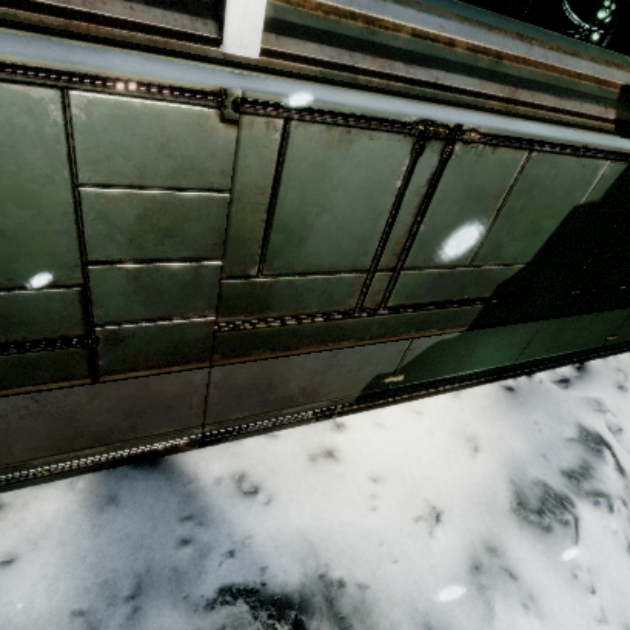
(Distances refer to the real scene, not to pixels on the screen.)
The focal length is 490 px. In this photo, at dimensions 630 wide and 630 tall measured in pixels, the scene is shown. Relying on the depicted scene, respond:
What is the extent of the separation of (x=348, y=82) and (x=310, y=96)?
0.39 metres

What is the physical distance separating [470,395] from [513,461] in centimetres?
90

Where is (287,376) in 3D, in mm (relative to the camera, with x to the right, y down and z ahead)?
(-206, 516, 4012)

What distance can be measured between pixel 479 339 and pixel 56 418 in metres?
3.67

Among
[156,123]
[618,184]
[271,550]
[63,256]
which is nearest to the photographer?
[156,123]

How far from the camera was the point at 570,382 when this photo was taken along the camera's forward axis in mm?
6089

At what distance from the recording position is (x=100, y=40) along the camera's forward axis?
2.31 m

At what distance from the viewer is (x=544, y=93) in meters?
3.55

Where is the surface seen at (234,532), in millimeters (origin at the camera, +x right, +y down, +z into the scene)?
(-609, 1695, 3759)

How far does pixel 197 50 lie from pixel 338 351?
7.47 feet

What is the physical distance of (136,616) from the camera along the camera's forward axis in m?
3.19

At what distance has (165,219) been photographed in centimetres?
269

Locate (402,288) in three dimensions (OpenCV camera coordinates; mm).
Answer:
(696, -188, 3807)

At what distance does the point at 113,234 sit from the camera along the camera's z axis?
265cm

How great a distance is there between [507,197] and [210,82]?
2.20 metres

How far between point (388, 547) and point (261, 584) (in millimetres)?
1117

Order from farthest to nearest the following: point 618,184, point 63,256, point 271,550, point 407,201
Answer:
point 618,184, point 271,550, point 407,201, point 63,256

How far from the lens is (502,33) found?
3.39 metres

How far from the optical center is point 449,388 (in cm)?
535

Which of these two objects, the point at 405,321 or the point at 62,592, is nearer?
the point at 62,592

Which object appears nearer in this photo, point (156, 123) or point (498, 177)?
point (156, 123)

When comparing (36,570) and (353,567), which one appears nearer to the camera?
(36,570)

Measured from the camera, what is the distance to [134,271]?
2836 mm
